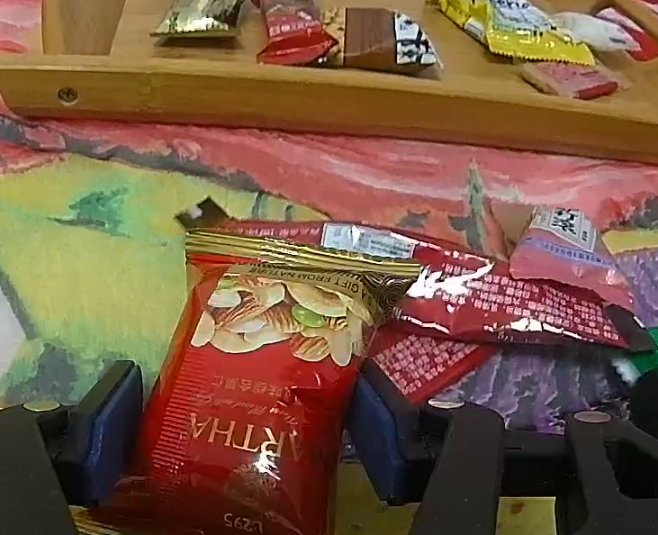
the depth at the point at (193,133)?
[1] 44.2 cm
[2] 25.8 cm

2

Estimate depth: the point at (110,147).
[1] 12.9 cm
[2] 6.8 cm
[3] 24.5 cm

3

quick q: the point at (148,203) farther from cam than the point at (536,330)?
[1] No
[2] Yes

2

Does the camera see the point at (541,3) at a greater distance than the point at (523,258)?
[1] Yes
[2] No

1

Distance, the point at (654,320) to the point at (148,203)?
[1] 13.7 cm
[2] 9.7 cm
[3] 19.3 cm
[4] 27.1 cm

3

What distance is the point at (654,320) from the camera at?
[1] 13.7 cm
[2] 23.6 cm

2

